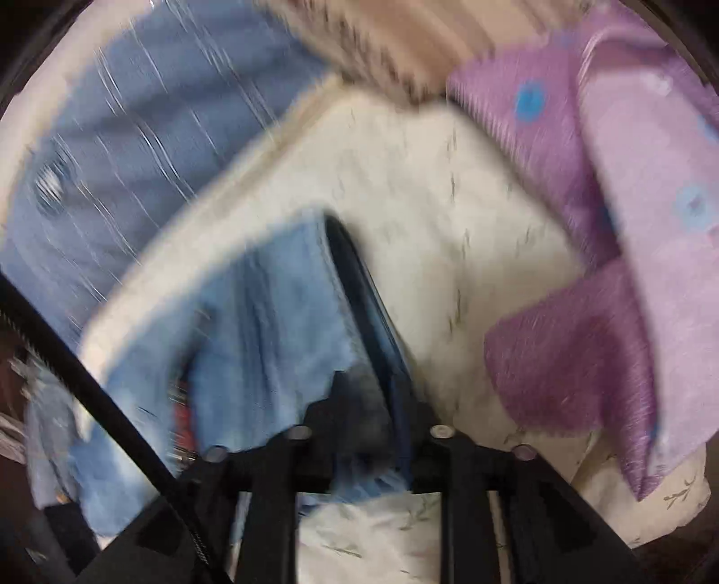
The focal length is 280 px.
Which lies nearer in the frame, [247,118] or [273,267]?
[273,267]

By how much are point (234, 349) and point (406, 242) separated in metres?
0.136

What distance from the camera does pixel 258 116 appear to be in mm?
261

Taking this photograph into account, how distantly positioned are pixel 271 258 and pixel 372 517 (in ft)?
0.579

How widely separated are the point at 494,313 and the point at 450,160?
0.124 metres

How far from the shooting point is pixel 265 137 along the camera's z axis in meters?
0.276

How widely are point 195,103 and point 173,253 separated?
207 millimetres

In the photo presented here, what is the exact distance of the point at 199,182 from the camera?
0.978 feet

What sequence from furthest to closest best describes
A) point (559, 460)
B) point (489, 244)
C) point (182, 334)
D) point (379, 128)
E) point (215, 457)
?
point (379, 128), point (182, 334), point (489, 244), point (559, 460), point (215, 457)

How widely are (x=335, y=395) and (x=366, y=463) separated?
0.034 metres

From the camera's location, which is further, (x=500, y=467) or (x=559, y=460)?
(x=559, y=460)

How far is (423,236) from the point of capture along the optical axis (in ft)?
0.585

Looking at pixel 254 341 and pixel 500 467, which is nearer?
pixel 500 467

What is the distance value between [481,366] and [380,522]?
0.354ft

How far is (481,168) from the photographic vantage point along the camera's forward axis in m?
0.172

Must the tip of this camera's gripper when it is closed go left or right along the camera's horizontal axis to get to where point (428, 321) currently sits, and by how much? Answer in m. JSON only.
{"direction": "right", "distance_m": 0.037}

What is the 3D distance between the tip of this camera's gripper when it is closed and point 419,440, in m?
0.053

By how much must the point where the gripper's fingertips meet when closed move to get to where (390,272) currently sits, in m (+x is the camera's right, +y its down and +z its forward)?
(0.016, -0.059, 0.049)

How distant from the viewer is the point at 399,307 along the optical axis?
0.167m

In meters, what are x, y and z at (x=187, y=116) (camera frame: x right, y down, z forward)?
(-0.226, -0.244, 0.235)

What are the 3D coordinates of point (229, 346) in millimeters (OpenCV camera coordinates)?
(-91, 27, 171)

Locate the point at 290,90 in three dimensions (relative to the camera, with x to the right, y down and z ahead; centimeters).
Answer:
(-8.8, -25.8, 24.6)

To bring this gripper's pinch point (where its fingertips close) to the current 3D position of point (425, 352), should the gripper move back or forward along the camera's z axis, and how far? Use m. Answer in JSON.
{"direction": "forward", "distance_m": 0.023}

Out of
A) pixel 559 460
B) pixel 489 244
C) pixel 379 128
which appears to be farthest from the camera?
pixel 379 128

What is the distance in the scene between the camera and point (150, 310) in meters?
0.292

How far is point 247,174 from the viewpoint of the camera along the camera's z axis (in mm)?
284

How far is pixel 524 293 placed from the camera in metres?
0.141
